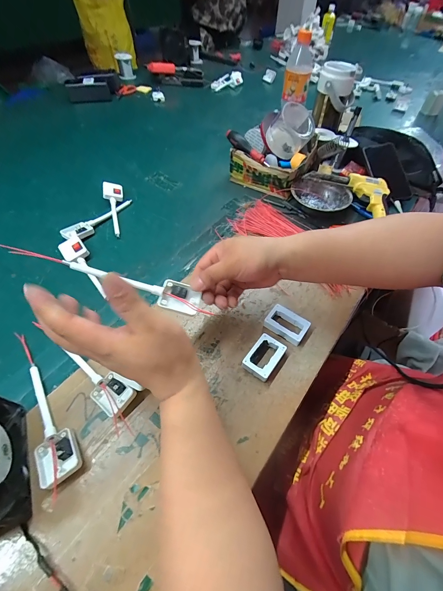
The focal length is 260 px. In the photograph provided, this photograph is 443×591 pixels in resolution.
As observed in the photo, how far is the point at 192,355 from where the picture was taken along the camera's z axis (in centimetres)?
25.2

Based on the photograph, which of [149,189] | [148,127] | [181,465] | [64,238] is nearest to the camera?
[181,465]

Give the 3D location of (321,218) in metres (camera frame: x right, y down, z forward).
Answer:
(0.218, -0.164, 0.552)

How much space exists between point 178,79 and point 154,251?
89.0 centimetres

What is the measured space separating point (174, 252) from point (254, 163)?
0.881 ft

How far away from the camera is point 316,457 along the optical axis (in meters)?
0.360

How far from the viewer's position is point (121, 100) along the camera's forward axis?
91.4 centimetres

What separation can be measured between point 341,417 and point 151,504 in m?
0.272

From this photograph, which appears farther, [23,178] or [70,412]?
[23,178]

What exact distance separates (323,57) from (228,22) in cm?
49.0

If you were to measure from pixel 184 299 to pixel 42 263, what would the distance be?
1.011 feet

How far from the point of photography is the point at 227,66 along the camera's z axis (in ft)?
3.912

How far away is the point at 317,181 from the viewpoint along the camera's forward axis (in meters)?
0.558

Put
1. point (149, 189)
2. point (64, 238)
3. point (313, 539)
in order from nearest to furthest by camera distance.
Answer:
point (313, 539), point (64, 238), point (149, 189)

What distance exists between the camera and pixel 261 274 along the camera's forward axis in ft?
1.061

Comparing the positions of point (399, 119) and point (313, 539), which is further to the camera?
point (399, 119)

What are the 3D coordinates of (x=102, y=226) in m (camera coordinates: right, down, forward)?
(-0.231, -0.134, 0.536)

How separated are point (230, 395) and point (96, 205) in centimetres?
47.4

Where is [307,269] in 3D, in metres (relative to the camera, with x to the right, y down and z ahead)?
(0.112, -0.033, 0.328)

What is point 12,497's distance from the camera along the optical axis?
26.1cm

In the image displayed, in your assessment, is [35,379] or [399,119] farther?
[399,119]

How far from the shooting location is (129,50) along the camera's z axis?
2.123 metres

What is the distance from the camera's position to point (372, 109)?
960 millimetres
